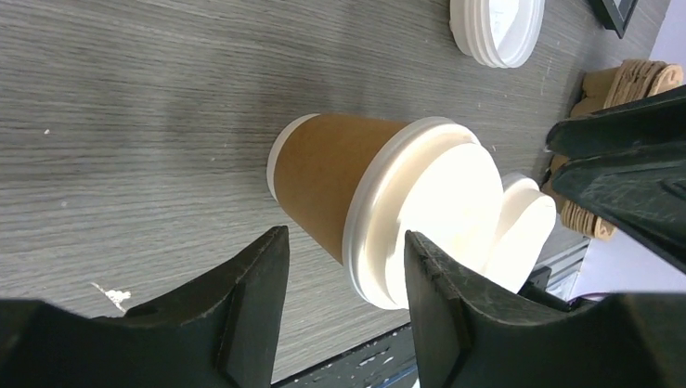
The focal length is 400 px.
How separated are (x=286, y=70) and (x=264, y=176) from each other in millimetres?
59

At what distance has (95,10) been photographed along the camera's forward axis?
0.490 feet

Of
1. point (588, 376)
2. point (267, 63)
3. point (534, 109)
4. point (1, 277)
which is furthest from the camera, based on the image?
point (534, 109)

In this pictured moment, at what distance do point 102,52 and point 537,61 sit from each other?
0.38 metres

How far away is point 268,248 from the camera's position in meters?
0.12

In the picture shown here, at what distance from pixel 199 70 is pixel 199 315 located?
0.464 ft

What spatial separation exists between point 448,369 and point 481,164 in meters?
0.11

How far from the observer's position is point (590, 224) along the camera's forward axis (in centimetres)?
45.2

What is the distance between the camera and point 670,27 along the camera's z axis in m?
0.65

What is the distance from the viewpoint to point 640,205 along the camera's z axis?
0.480ft

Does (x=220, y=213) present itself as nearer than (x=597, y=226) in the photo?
Yes

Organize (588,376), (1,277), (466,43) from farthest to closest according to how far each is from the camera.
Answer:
(466,43) > (1,277) > (588,376)

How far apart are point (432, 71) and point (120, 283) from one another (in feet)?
0.78

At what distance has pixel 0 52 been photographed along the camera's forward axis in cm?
13.7

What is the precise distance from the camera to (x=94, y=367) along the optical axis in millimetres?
43

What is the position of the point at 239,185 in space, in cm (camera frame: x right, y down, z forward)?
(-5.5, -0.5, 21.6)

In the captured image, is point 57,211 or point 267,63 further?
point 267,63

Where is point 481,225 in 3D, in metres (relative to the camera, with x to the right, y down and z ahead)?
(0.067, 0.015, 0.192)

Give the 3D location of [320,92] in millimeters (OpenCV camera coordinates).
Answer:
(-13, -59, 231)

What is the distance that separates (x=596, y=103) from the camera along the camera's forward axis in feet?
1.53

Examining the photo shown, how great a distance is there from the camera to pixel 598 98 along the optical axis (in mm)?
465

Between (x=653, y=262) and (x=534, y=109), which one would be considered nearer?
(x=534, y=109)

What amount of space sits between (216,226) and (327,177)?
0.255 ft
